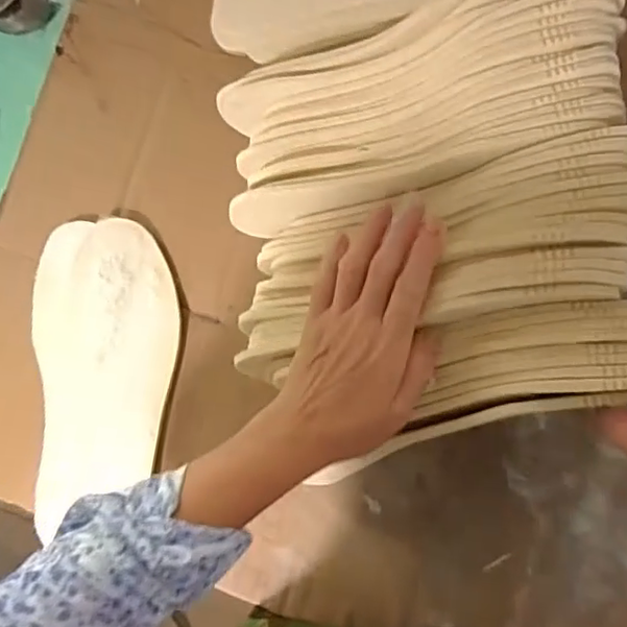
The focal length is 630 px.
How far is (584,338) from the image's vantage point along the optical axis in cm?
34.3

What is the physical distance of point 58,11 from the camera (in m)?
0.54

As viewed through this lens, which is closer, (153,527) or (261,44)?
(153,527)

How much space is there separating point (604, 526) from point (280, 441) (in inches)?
9.41

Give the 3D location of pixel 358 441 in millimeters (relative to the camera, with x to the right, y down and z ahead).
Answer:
(27, 73, 365)

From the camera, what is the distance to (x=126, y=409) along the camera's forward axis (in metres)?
0.50

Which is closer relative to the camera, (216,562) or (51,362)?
(216,562)

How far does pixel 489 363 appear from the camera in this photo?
0.36 meters

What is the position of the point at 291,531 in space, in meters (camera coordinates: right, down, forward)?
(-0.014, 0.162, 0.483)

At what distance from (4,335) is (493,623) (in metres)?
0.43

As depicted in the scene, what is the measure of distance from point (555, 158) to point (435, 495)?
0.821 feet

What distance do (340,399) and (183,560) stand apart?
115 millimetres

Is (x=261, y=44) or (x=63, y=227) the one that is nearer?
(x=261, y=44)

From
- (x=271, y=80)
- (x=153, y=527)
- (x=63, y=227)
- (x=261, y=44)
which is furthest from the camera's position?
(x=63, y=227)

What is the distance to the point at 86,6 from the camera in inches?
21.02

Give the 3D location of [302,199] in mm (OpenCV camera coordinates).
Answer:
(-7, -77, 424)

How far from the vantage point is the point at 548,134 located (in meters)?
0.36

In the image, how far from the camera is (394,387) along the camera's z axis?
363mm

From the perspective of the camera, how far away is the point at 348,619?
46.6 cm

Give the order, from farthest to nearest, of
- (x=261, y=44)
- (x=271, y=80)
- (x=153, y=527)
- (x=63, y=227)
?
(x=63, y=227) > (x=261, y=44) > (x=271, y=80) > (x=153, y=527)

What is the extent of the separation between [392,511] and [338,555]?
0.170 ft

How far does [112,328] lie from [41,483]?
0.13 metres

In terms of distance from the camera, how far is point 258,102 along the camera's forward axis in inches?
17.06
